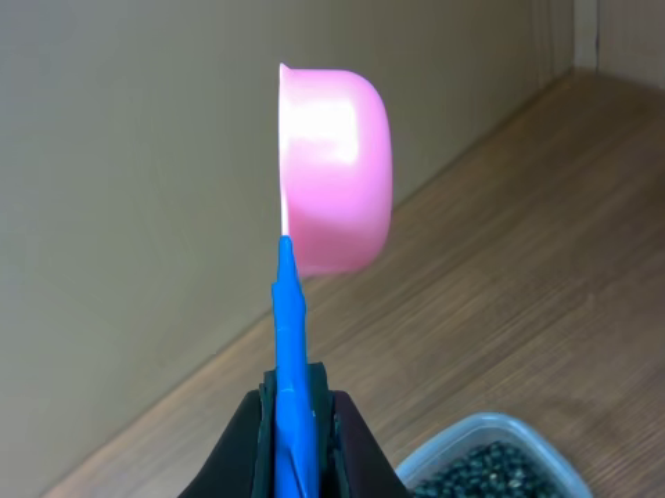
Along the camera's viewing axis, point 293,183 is 13.7 centimeters out.
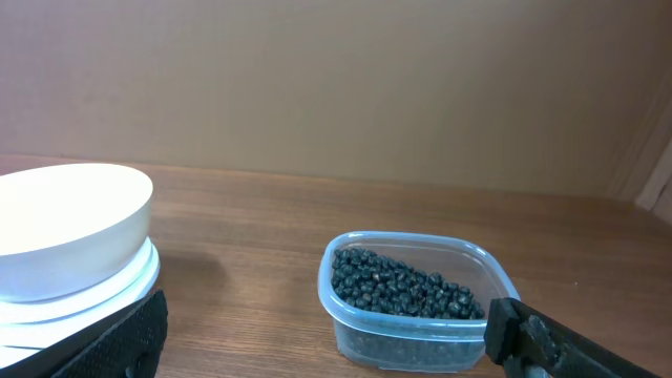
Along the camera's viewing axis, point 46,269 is 25.0 centimeters out.
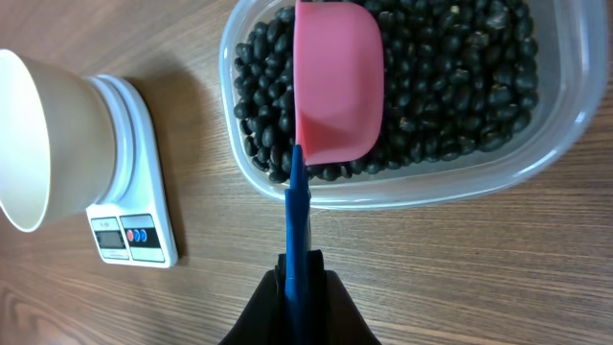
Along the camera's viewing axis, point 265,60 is 16.0 centimeters out.
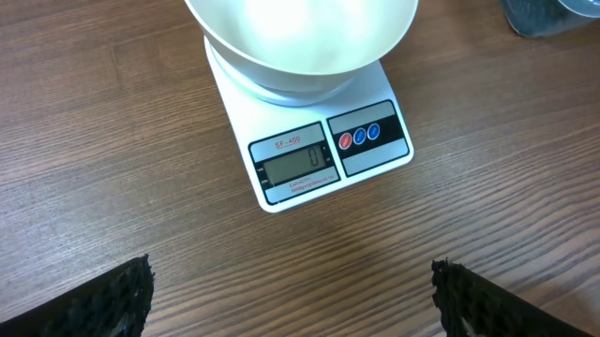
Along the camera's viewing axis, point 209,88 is 28.1 centimeters out.
